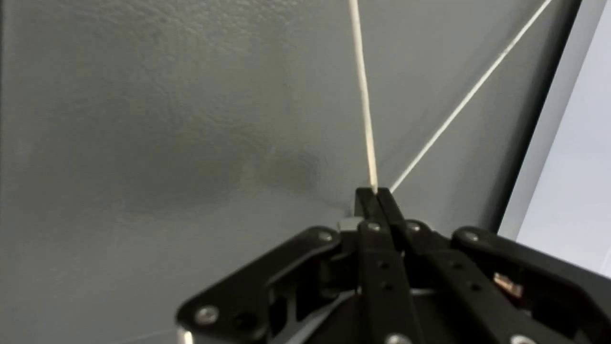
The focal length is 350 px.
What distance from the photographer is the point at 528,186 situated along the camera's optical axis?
293mm

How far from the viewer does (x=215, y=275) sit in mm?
167

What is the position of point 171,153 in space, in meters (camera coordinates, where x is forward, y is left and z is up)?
(0.137, 0.054, 0.007)

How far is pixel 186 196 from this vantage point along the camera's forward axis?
0.479 ft

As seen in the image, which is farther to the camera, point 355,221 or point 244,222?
point 244,222

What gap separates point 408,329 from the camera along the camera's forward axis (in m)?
0.07

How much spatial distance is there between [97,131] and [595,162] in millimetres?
314

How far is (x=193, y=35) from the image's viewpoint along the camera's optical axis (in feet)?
0.42

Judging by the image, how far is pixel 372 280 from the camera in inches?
3.57

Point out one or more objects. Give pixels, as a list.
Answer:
- cord [363,95]
- pale block [350,223]

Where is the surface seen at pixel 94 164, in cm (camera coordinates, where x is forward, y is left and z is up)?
(12.3, 7.5, 0.3)

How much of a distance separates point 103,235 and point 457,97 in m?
0.22

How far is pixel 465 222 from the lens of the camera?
294mm

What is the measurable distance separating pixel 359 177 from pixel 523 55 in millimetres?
176

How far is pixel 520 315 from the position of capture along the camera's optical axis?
2.98 inches

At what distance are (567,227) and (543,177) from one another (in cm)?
4.2

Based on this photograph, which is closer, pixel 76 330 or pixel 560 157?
pixel 76 330

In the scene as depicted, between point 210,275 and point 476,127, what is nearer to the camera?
point 210,275
